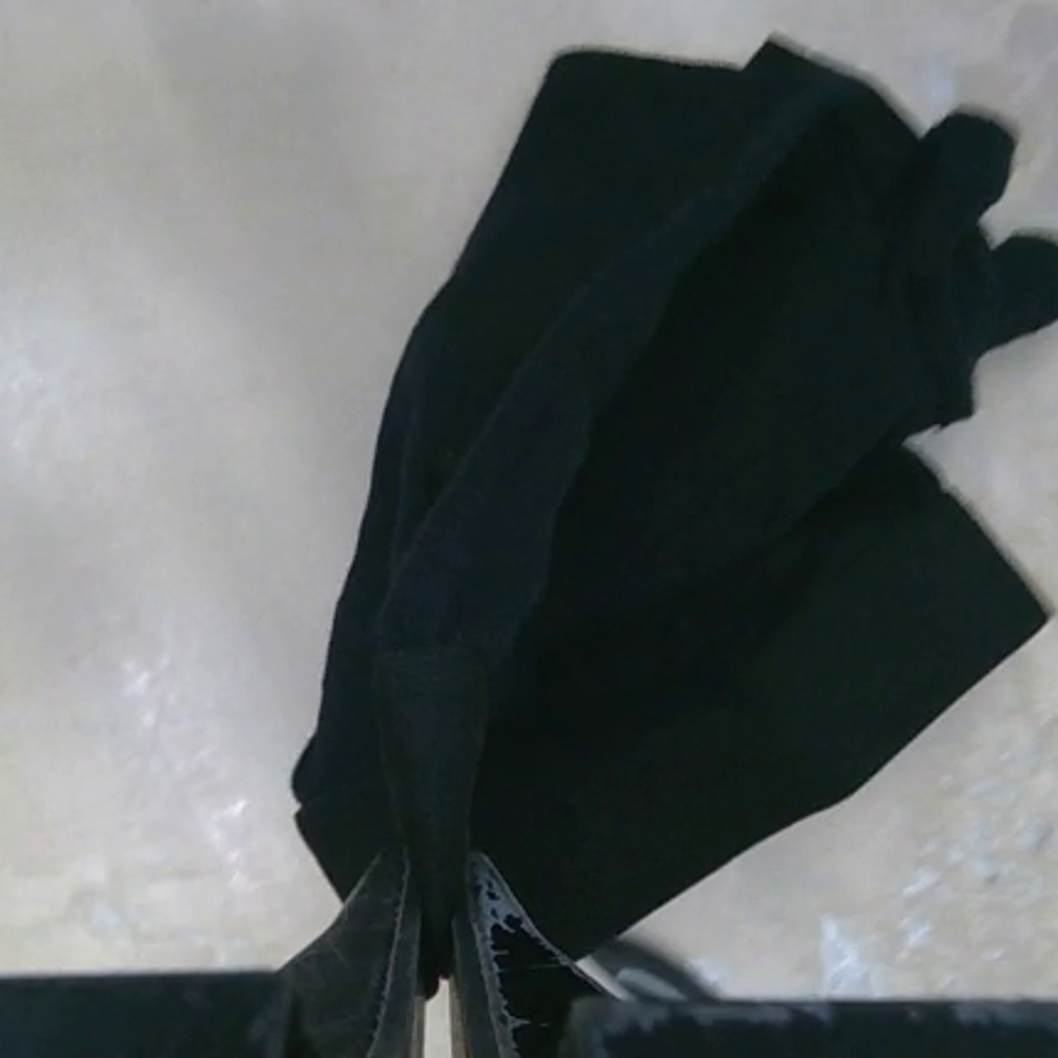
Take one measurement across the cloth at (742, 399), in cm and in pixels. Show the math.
Actual size ~ 22.3 cm
Opposite edges: (608, 935), (827, 64)
Size in the image = sqrt((827 - 608)**2 + (935 - 64)**2) = 898 px
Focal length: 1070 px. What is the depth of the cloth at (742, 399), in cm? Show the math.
Distance from the camera = focal length * actual size / size in the image = 1070 * 22.3 / 898 = 26.6 cm
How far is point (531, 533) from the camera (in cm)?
18.9
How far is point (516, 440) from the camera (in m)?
0.191
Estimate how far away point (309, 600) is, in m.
0.284
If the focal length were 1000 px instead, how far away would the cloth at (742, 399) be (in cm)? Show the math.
Distance from the camera = focal length * actual size / size in the image = 1000 * 22.3 / 898 = 24.8 cm
